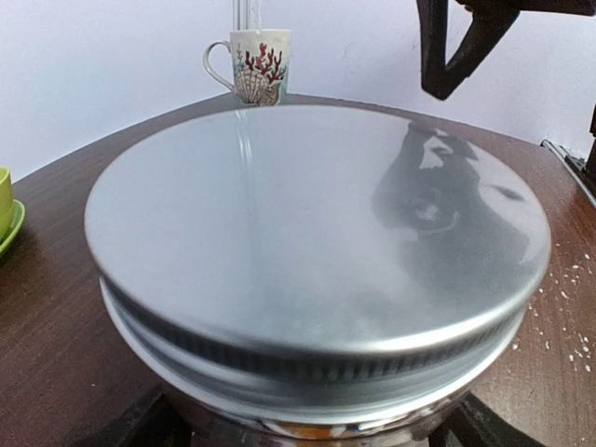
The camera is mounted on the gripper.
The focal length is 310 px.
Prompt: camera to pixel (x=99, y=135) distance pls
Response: Approximately 43.1 cm.

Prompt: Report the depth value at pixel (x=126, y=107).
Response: Approximately 46.3 cm.

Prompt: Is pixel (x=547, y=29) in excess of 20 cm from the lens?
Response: Yes.

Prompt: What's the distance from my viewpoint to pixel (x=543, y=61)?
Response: Approximately 42.7 cm.

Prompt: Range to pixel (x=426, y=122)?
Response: Approximately 50.7 cm.

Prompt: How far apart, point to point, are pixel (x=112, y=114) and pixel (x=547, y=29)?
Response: Approximately 81.8 cm.

